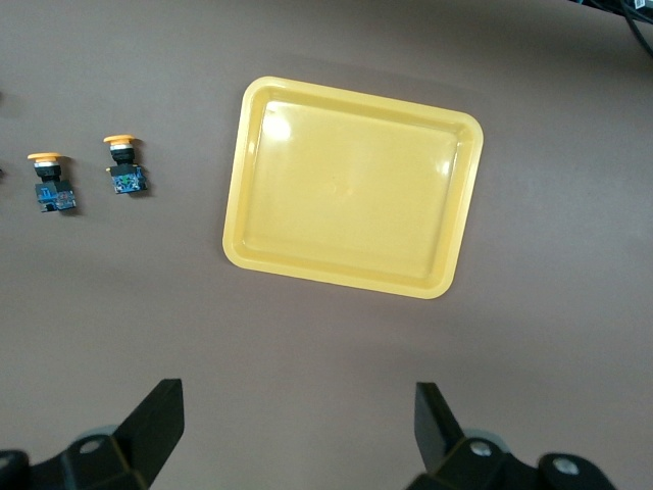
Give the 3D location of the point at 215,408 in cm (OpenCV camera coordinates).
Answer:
(-17.8, 25.5, 61.8)

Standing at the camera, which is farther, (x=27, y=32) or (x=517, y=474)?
(x=27, y=32)

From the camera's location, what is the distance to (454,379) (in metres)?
0.614

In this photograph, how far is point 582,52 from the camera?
0.552m

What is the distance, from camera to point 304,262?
1.908 ft

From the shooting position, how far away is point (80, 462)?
0.099 m

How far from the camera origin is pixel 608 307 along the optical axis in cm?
60.2

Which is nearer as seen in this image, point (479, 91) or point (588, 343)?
point (479, 91)

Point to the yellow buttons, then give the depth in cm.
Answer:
(51, 183), 54.0 cm

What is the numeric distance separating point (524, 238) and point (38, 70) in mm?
740

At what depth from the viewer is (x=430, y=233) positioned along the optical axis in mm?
585

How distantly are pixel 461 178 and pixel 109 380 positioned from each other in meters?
0.613

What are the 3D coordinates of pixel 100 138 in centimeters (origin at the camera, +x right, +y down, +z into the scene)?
(-32.9, -15.6, 56.4)

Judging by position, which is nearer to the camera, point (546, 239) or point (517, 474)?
point (517, 474)

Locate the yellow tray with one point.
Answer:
[357, 98]

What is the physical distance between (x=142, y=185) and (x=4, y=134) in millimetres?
215

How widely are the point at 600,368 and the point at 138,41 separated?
0.844 meters

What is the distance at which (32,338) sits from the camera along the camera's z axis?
60.1cm

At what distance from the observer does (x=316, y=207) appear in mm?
578
